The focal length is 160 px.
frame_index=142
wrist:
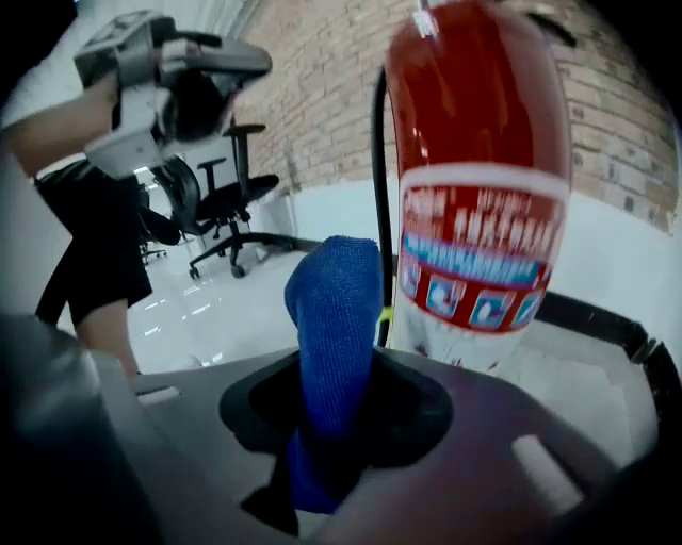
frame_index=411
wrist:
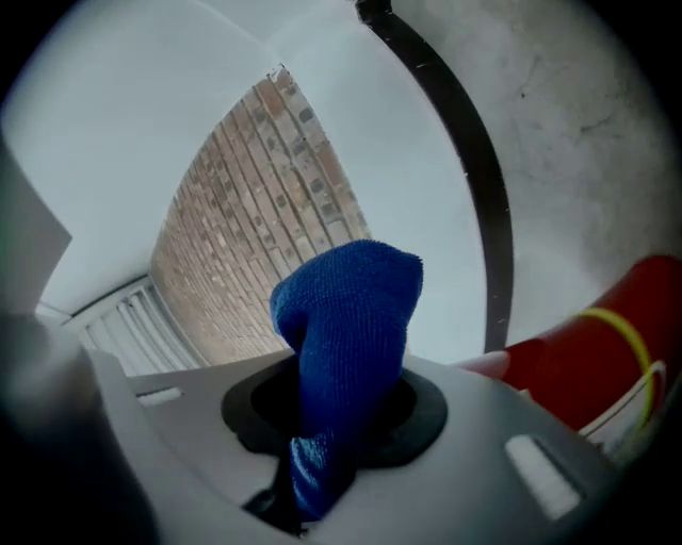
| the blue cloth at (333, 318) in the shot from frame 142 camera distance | 70 millimeters |
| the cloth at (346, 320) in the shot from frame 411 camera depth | 61 millimeters |
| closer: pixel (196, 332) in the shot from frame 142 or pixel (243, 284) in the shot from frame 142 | pixel (196, 332) in the shot from frame 142 |
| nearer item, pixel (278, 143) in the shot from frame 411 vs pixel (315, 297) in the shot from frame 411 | pixel (315, 297) in the shot from frame 411 |
